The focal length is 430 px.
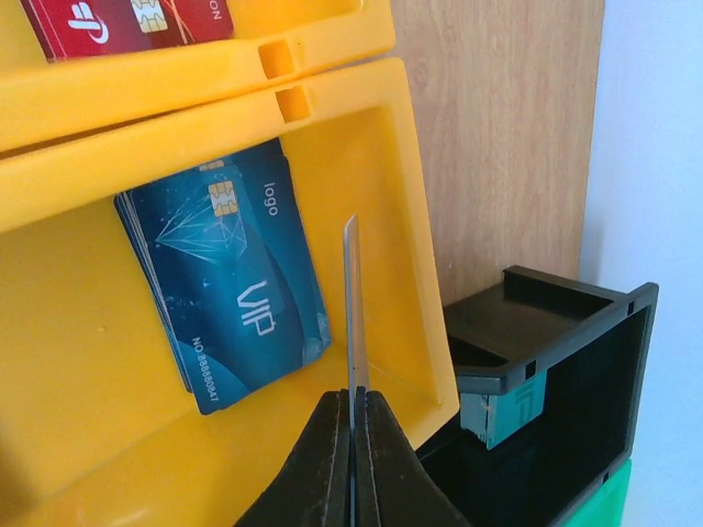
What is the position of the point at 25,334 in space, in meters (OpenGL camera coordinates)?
(-0.102, -0.023, -0.135)

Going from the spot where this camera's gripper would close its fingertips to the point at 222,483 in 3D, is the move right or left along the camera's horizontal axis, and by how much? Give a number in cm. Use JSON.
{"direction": "left", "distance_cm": 3.9}

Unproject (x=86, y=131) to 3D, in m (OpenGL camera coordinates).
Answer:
(-0.045, 0.022, -0.073)

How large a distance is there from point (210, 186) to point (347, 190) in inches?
1.75

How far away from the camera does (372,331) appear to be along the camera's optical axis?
0.15 metres

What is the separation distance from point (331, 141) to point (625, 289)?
0.30 metres

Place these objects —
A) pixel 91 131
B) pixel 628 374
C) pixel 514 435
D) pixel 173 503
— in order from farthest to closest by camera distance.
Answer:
pixel 514 435
pixel 628 374
pixel 173 503
pixel 91 131

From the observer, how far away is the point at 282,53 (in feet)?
0.29

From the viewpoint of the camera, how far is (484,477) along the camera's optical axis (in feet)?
0.83

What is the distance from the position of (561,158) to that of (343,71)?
0.827ft

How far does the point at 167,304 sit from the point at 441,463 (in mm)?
202

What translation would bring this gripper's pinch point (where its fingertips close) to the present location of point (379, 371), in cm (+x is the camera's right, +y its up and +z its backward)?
(1.1, -0.7, -6.3)

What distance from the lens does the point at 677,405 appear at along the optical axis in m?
0.31

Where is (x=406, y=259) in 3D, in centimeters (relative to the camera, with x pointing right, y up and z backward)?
(1.7, 0.0, -12.6)

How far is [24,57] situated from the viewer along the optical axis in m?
0.12

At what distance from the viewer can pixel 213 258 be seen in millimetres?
143

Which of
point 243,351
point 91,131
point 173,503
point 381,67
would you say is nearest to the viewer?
point 91,131

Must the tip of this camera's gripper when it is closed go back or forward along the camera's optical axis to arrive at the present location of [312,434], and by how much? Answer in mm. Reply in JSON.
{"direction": "back", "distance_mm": 25}

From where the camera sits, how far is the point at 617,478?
0.877ft

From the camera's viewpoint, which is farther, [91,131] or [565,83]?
[565,83]

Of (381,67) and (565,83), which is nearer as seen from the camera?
(381,67)

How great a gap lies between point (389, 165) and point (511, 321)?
0.14 meters

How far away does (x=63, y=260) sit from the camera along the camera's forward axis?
13.7cm

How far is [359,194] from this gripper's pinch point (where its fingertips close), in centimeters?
6.3

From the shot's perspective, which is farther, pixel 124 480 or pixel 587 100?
pixel 587 100

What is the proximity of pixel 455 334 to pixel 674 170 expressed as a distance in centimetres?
20.7

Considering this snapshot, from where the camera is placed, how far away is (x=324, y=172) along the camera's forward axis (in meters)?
0.14
